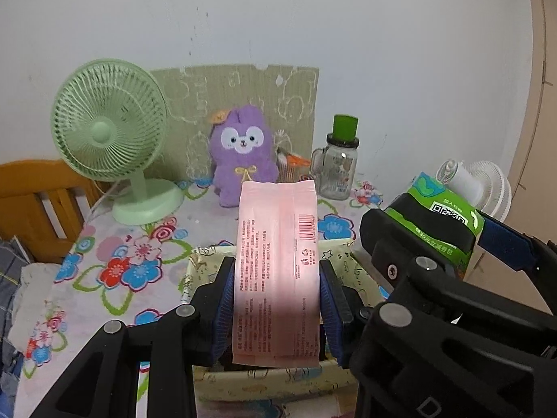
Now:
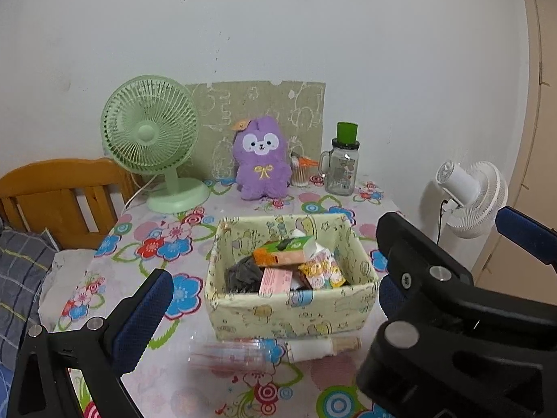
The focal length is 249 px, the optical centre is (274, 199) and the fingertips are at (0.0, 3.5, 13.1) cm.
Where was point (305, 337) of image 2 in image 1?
[306, 396]
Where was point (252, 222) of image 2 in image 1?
[233, 252]
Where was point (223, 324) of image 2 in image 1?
[204, 396]
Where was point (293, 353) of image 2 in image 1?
out of view
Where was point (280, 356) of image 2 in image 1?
out of view
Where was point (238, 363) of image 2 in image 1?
out of view
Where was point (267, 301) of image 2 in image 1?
[261, 381]
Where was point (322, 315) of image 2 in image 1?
[329, 380]
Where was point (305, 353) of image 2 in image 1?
out of view
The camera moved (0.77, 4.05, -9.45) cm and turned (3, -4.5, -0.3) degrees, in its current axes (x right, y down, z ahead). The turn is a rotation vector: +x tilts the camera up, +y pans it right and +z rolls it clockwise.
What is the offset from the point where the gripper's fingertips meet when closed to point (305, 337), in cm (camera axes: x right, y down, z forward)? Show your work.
Match in image 1: (306, 396)
Lens distortion: too large to triangulate
Estimated depth ~ 28.1 cm
Right of the camera ~ 3.9 cm
Down from the camera ~ 17.4 cm
From the fingertips = (right, down, depth) - fingertips = (3.9, 17.4, 28.1) - (0.0, 3.5, 13.1) = (3.9, 13.9, 15.0) cm
Is that point where the fingertips would close? no
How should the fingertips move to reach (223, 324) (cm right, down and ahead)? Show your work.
Match in image 1: (204, 396)
Lens distortion: too large to triangulate
Estimated depth ~ 25.3 cm
Right of the camera ~ -5.8 cm
Down from the camera ~ 14.1 cm
From the fingertips = (right, down, depth) - fingertips = (-5.8, 14.1, 25.3) - (0.0, 3.5, 13.1) = (-5.8, 10.6, 12.2) cm
Is that point where the fingertips would close? no
